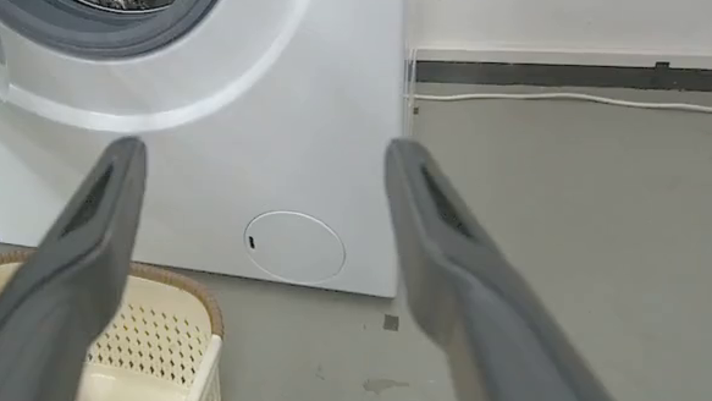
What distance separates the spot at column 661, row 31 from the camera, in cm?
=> 102 centimetres.
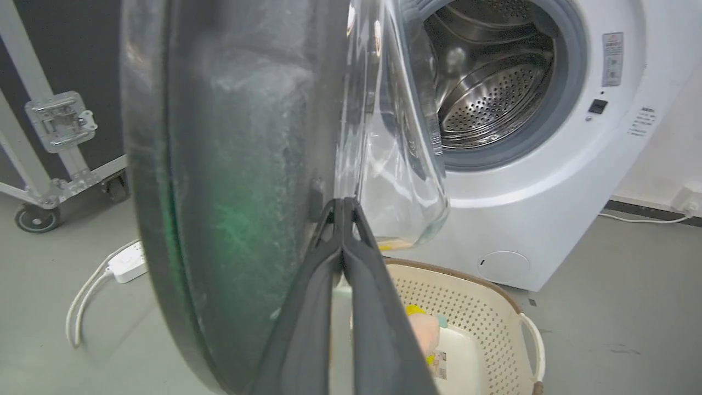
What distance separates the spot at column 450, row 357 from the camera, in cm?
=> 54 centimetres.
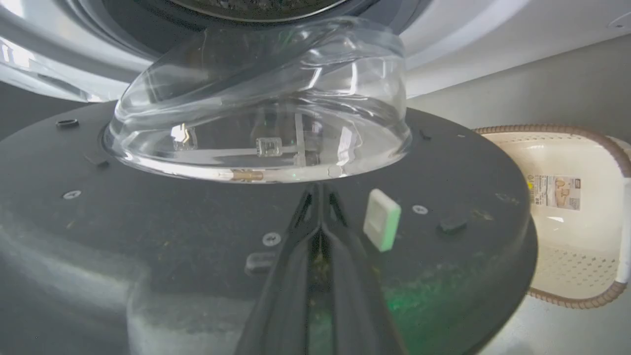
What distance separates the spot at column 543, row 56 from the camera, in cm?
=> 36 centimetres.
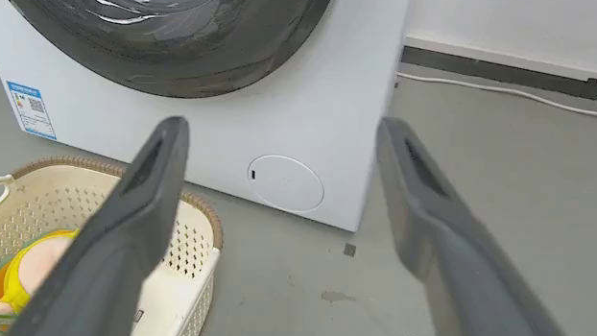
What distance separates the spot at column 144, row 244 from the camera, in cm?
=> 9 centimetres.
